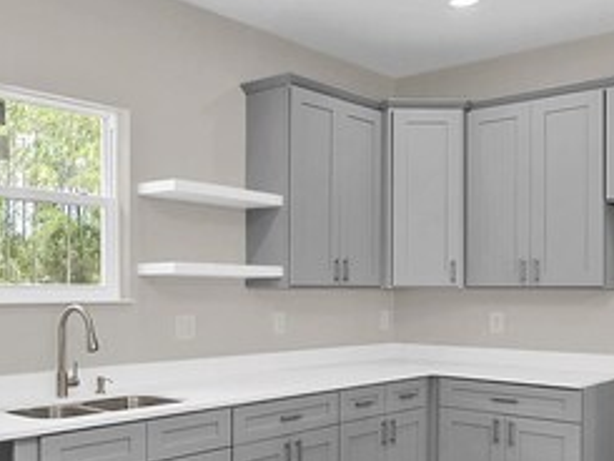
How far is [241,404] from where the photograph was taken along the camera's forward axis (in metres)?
3.28

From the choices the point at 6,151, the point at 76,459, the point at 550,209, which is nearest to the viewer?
the point at 76,459

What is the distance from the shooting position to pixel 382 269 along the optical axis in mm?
4808

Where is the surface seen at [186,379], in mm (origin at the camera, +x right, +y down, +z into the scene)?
(-598, 736, 3820)

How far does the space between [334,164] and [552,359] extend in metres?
1.72

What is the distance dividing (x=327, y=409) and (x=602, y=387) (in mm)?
1535

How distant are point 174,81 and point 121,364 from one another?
1.42m

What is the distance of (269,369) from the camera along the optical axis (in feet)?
14.4

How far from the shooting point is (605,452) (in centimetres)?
435

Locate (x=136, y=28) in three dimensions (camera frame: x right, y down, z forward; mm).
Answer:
(-815, -945, 3747)

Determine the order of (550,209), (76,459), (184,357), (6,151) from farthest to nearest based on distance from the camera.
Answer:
(550,209), (184,357), (6,151), (76,459)

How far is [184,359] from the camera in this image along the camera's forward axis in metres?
3.86

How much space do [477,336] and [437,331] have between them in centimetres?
28

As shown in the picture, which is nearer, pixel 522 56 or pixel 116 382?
pixel 116 382

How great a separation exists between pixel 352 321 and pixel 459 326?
2.25 ft

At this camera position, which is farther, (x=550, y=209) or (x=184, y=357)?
(x=550, y=209)

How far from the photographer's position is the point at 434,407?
4518mm

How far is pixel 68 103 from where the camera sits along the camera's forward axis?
3.43 metres

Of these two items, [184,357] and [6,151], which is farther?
[184,357]

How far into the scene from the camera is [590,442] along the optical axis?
13.6ft

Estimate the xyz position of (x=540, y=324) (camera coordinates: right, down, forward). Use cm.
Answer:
(134, 57, 489)

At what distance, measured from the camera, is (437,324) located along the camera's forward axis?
5283mm

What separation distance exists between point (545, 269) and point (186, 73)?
2228 millimetres
